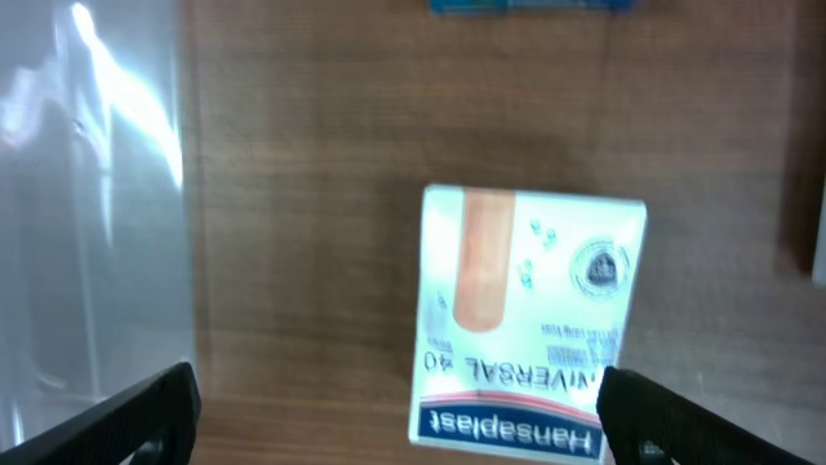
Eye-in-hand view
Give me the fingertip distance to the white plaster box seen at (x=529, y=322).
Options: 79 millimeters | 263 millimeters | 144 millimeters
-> 79 millimeters
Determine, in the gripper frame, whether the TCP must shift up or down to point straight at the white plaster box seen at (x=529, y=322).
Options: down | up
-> down
